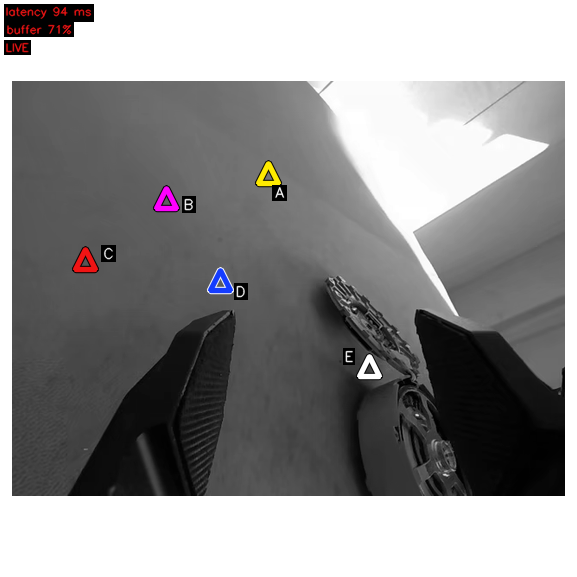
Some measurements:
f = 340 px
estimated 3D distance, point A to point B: 6 inches
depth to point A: 12 inches
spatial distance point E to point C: 8 inches
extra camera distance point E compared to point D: 3 inches
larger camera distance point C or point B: Point B
